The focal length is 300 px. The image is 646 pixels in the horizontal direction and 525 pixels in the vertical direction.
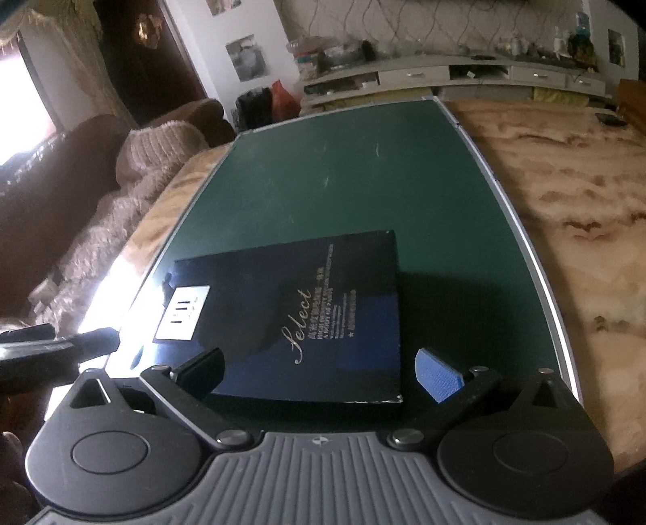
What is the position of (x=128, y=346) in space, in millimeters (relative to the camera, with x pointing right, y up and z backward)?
(-264, -94, -349)

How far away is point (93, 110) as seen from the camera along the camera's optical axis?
155.2cm

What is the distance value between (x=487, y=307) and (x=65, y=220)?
1543 millimetres

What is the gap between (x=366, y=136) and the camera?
541 millimetres

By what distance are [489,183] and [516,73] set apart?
1.749 m

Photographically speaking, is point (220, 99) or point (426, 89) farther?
point (220, 99)

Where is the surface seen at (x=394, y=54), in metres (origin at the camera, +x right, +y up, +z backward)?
(0.493, 1.495, -1.562)

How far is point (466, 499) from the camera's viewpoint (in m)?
0.036

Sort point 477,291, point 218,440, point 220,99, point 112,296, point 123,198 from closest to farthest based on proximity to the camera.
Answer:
point 218,440, point 477,291, point 112,296, point 123,198, point 220,99

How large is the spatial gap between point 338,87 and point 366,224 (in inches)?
66.82

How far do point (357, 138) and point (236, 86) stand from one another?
1.820 meters

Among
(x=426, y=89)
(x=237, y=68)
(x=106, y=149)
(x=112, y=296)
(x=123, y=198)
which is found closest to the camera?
(x=112, y=296)

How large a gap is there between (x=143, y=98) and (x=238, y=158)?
2.295 metres

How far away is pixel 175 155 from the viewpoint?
3.729 ft

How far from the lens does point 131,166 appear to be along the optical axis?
1188 millimetres

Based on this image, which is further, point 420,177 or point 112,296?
point 112,296

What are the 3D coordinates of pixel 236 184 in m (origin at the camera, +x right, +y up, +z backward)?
(-0.162, 0.182, -0.551)

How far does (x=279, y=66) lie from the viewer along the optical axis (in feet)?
5.494

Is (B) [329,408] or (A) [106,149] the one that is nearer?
(B) [329,408]

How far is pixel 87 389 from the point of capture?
2.60 inches

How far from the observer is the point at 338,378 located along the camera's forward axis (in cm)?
19.2

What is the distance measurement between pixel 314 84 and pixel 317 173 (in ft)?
5.126

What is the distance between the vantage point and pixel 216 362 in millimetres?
116
